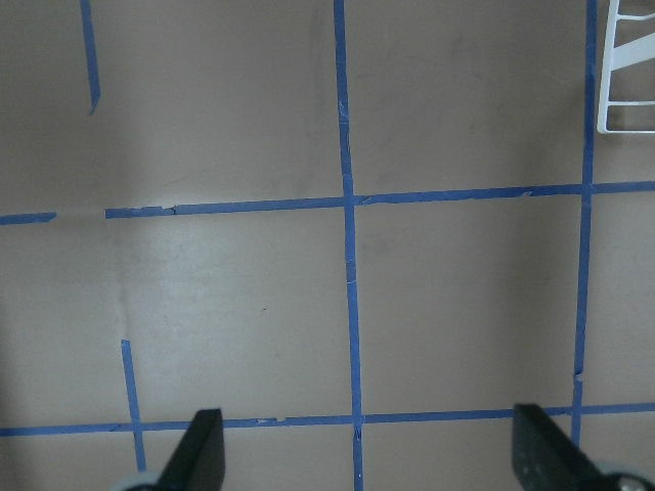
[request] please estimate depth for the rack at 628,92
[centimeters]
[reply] ~45.5 cm.
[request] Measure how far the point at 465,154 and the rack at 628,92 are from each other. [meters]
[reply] ~0.165 m.
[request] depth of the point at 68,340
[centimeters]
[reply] ~51.3 cm.
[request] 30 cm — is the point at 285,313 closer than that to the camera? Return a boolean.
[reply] False
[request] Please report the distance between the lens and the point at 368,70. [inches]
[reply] ~18.0 in.
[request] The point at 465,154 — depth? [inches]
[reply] ~18.5 in.
